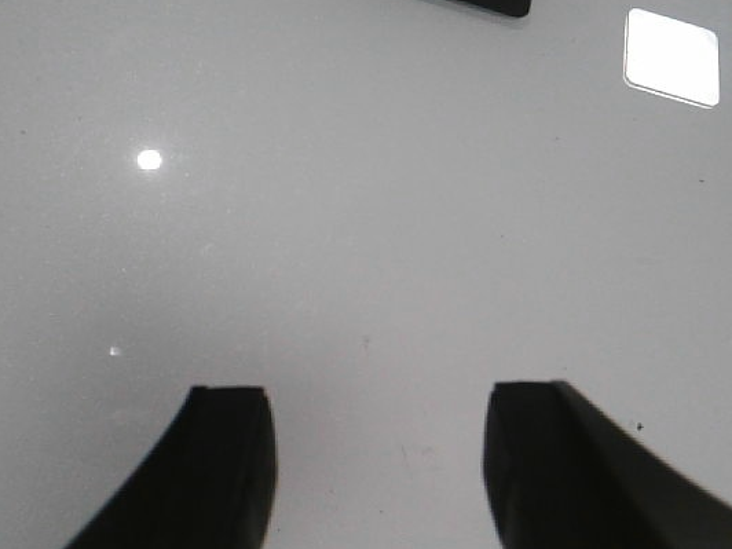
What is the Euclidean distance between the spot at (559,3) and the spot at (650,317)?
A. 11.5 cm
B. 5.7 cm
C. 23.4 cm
C
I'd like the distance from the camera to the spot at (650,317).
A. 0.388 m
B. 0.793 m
A
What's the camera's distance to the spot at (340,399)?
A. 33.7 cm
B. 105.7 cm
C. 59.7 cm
A
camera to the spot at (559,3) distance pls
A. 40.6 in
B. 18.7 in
B
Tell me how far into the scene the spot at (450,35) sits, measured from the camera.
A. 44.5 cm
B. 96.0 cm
A
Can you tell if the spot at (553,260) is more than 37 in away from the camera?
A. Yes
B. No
B
